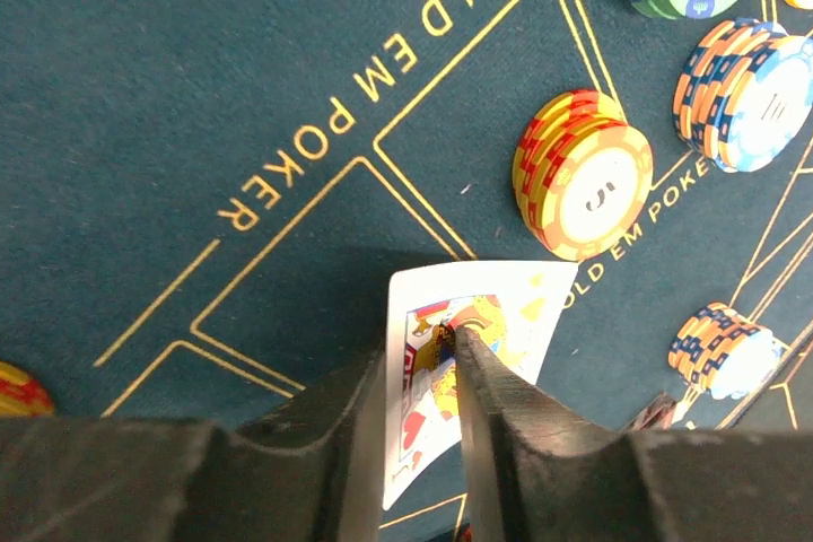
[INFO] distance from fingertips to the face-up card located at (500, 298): 1.2 inches
